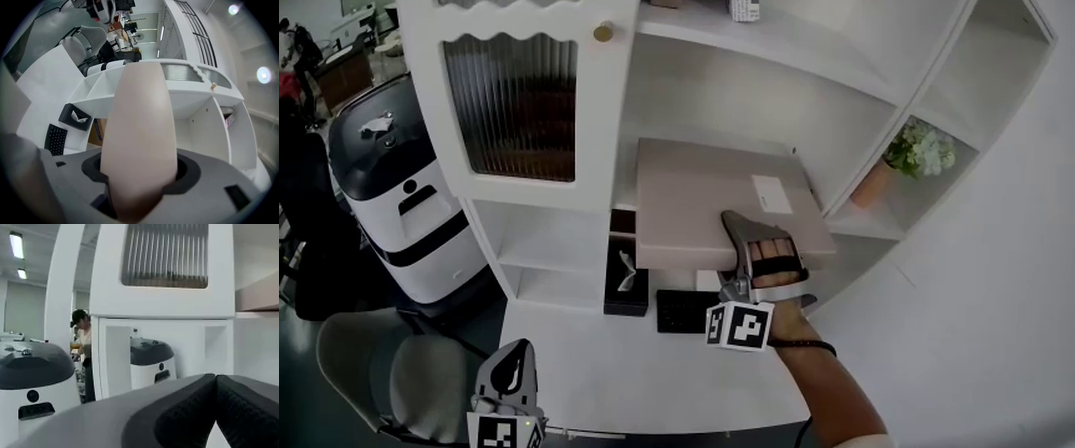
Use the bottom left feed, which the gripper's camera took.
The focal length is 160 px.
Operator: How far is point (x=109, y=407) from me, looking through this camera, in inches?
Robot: 3 inches.
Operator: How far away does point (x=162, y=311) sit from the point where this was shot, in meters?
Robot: 0.32 meters.
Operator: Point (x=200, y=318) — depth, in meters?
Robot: 0.31 meters.
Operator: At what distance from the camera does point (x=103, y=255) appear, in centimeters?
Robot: 33 centimeters.
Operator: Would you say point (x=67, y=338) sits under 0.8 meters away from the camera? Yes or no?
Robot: No.
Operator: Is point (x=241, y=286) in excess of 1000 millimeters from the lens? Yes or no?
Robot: No.
